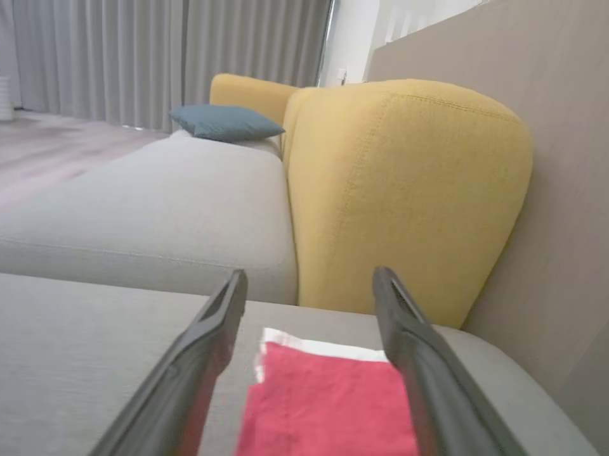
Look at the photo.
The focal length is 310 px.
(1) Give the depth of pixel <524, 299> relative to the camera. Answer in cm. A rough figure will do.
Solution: Approximately 48 centimetres.
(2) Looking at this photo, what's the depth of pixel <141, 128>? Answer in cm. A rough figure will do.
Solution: Maybe 343 centimetres.
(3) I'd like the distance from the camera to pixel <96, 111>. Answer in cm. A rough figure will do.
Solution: Roughly 339 centimetres.
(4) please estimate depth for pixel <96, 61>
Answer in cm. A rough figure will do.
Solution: Looks like 322 centimetres.
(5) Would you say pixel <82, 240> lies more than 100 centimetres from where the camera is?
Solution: Nope
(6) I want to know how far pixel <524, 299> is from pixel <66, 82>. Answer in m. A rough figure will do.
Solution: 4.26 metres
